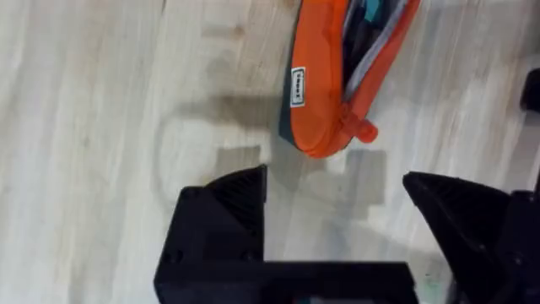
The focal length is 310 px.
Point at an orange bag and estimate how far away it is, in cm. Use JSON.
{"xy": [326, 104], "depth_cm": 25.4}
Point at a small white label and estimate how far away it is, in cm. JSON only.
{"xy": [299, 71], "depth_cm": 29.2}
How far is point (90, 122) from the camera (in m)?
0.338
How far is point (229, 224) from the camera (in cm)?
14.1
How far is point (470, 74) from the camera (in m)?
0.343
